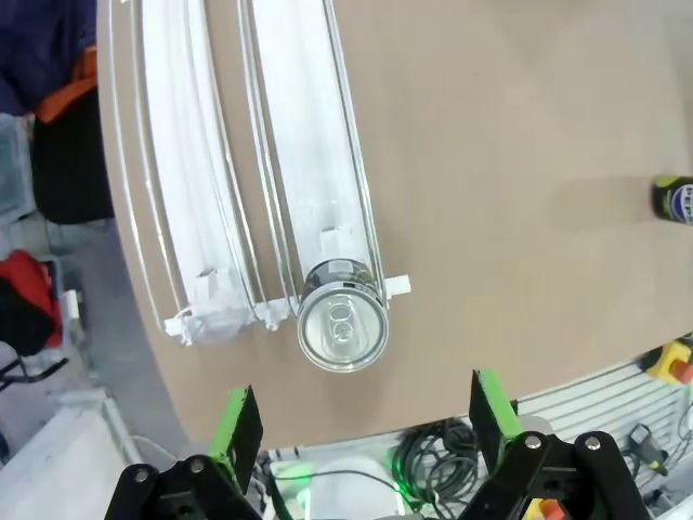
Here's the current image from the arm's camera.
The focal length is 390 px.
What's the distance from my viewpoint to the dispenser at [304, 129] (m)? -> 0.337 m
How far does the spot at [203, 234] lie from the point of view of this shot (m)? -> 0.351 m
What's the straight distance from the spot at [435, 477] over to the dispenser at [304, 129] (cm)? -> 54.3 cm
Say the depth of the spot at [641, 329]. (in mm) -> 405 mm
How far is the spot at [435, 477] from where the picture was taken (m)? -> 0.559 m
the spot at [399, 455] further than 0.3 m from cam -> yes
